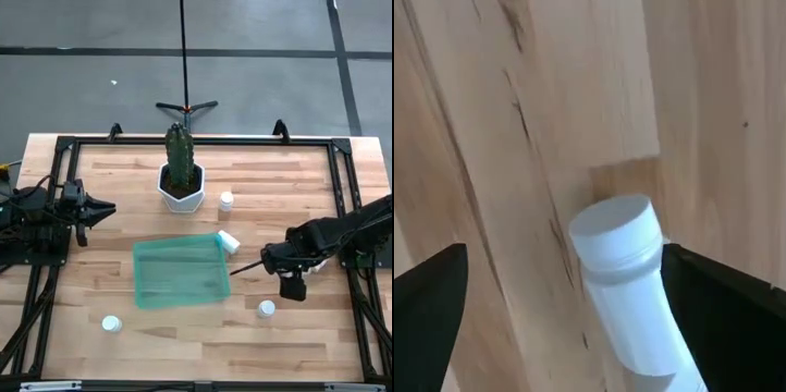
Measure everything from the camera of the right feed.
In the wrist camera view, aligning the jaws with the white pill bottle at [624, 284] takes a move of 0.023 meters to the right and 0.024 meters down.
The forward distance from the fingertips along the approach axis to the white pill bottle at [624, 284] is 0.020 meters.
